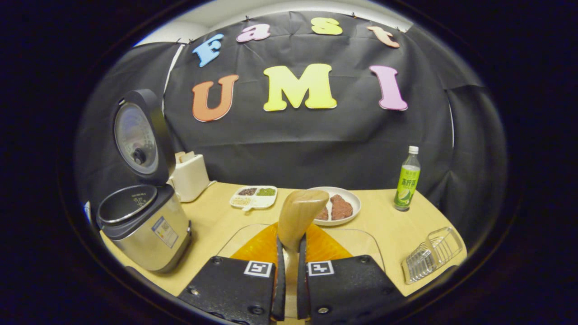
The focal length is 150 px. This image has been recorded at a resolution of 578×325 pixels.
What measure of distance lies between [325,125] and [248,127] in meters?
0.37

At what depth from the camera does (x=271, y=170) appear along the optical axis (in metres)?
0.70

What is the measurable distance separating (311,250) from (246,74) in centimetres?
83.2

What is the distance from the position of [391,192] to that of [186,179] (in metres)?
0.79

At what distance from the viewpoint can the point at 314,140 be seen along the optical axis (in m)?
0.64

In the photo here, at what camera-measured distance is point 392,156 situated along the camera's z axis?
0.58 metres

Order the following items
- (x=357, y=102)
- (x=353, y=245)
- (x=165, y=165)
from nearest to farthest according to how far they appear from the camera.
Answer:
(x=165, y=165) → (x=353, y=245) → (x=357, y=102)

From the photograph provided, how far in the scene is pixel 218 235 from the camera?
29.8 cm

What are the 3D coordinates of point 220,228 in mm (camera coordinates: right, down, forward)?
(-183, 192, 329)

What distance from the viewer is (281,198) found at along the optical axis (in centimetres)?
50.8

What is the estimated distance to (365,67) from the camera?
0.49m

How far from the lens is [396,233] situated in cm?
25.2

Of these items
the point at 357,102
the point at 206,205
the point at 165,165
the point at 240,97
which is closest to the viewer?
the point at 165,165

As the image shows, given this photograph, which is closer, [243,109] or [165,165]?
[165,165]

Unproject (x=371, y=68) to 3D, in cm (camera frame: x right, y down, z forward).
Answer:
(42.8, -56.4, 47.7)

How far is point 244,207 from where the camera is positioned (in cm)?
42.8

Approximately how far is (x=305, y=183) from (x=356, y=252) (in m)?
0.49

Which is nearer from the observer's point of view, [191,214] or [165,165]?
[165,165]

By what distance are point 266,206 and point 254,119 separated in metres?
0.46

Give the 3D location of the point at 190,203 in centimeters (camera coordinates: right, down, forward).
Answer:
(-37.1, 16.3, 44.5)

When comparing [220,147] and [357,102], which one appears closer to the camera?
[357,102]

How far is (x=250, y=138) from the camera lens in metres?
0.68

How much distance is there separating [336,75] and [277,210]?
727 millimetres
